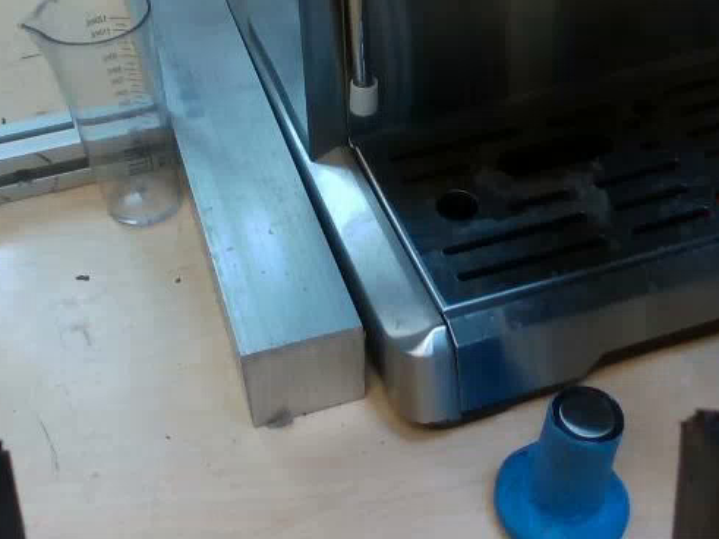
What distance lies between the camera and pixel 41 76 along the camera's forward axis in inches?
22.03

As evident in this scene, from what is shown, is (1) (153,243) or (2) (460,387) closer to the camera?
(2) (460,387)

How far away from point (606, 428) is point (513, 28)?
0.198 m

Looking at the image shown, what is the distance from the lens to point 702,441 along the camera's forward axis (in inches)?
4.48

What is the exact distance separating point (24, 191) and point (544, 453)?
315 millimetres

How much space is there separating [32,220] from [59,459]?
153mm

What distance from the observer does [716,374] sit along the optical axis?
39.8 centimetres

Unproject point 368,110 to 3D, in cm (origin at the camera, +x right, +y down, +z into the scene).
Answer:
(0.4, -7.1, 39.9)

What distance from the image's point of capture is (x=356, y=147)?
0.419 meters

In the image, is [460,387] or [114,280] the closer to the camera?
[460,387]

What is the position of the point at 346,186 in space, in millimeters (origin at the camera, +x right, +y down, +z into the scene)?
(-6, -38, 406)

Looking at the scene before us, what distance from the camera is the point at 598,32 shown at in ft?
1.412

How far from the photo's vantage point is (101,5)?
0.420 meters

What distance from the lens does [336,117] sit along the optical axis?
41.2cm

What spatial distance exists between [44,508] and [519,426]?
20.0 cm

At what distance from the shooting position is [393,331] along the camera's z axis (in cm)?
35.0

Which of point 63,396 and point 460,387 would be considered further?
point 63,396

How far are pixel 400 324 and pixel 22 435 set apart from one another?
0.172 m

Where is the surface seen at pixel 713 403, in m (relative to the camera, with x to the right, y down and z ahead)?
(0.152, 0.058, 0.387)

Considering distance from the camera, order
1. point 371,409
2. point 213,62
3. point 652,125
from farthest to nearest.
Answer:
point 213,62 > point 652,125 > point 371,409

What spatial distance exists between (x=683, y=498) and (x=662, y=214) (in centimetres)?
28.4

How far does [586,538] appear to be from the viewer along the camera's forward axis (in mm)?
331

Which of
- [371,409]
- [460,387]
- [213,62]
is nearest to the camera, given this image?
[460,387]
